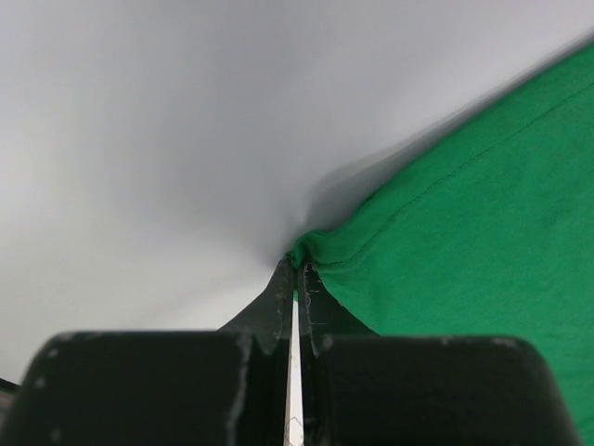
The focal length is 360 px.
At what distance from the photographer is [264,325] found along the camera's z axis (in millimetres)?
81

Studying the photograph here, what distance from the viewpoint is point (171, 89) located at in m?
0.098

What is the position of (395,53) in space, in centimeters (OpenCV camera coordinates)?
(2.8, -4.9, 10.3)

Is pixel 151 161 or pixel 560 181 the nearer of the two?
pixel 151 161

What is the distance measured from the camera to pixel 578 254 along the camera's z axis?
171 millimetres

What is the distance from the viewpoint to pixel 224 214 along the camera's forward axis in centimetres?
12.7

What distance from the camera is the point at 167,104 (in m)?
0.100

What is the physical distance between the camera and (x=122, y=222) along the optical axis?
0.397ft

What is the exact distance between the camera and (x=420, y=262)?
0.517 ft

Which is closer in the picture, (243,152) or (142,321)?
(243,152)

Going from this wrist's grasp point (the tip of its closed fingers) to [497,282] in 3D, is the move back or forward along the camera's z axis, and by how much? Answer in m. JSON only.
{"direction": "forward", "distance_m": 0.027}

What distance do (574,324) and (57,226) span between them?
0.270 metres

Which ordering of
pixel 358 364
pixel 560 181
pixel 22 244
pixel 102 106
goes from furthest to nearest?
1. pixel 560 181
2. pixel 22 244
3. pixel 102 106
4. pixel 358 364

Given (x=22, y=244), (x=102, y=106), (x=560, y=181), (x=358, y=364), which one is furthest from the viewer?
(x=560, y=181)

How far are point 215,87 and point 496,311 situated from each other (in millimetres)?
180

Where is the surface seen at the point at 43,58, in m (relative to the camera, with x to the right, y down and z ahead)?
(-0.063, -0.040, 0.088)

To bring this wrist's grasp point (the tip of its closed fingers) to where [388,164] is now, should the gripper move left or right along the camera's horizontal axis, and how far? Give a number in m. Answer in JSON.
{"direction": "right", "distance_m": 0.033}

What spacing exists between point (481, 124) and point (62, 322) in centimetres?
17.5

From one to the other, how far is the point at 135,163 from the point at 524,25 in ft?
0.402

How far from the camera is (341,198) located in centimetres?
13.2

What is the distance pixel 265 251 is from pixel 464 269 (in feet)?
0.305

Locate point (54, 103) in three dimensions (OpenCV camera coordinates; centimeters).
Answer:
(-6.5, -3.2, 9.5)

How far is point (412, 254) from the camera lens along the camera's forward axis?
0.503ft

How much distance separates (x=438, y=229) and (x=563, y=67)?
0.220 feet

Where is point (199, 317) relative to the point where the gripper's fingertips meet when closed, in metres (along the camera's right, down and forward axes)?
(-0.042, 0.023, 0.008)

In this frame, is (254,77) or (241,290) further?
(241,290)

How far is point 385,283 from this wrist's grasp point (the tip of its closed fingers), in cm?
4.3
